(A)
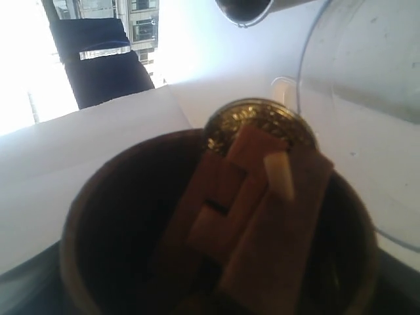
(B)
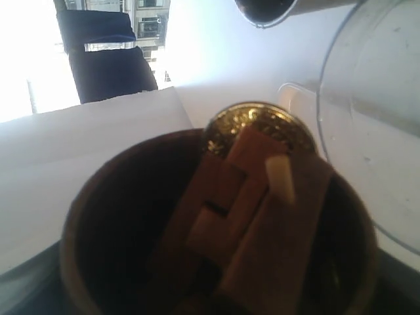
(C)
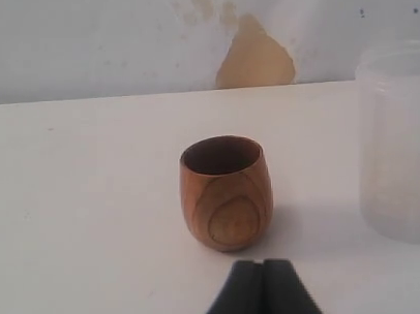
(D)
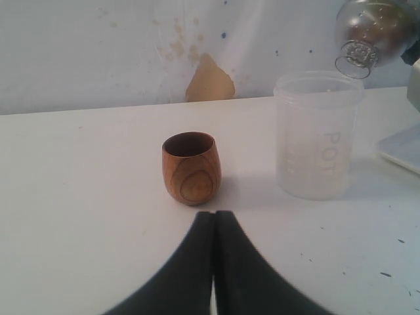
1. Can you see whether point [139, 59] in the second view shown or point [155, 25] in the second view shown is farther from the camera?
Point [155, 25] in the second view shown is deeper.
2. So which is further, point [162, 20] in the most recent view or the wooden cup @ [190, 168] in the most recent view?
Probably point [162, 20] in the most recent view.
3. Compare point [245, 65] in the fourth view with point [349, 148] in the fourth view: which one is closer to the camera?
point [349, 148] in the fourth view
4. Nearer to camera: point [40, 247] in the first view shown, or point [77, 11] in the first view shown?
Going with point [40, 247] in the first view shown.
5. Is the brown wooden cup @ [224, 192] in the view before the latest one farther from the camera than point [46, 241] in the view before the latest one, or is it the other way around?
It's point [46, 241] in the view before the latest one.
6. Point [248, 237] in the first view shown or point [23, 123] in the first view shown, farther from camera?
Farther: point [23, 123] in the first view shown
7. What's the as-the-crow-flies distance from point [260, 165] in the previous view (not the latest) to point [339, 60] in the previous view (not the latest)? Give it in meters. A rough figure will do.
Roughly 0.4 m in a straight line.
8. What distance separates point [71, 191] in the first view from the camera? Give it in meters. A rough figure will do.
Estimated at 0.6 m.
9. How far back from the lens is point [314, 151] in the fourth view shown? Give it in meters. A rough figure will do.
It's roughly 0.4 m from the lens.
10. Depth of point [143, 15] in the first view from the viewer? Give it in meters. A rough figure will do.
That's 3.2 m.
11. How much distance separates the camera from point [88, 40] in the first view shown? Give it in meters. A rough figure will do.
1.4 m, roughly.
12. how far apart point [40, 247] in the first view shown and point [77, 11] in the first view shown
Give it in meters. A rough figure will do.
approx 3.0 m
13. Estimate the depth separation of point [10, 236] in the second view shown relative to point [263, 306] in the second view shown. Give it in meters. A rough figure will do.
About 0.5 m.
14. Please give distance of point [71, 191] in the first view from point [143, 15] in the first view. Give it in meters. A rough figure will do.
I'd say 2.9 m.
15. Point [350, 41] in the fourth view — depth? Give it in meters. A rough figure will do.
0.3 m.
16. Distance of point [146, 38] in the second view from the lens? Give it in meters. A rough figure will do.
Close to 3.3 m.
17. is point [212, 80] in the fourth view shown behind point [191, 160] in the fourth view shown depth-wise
yes
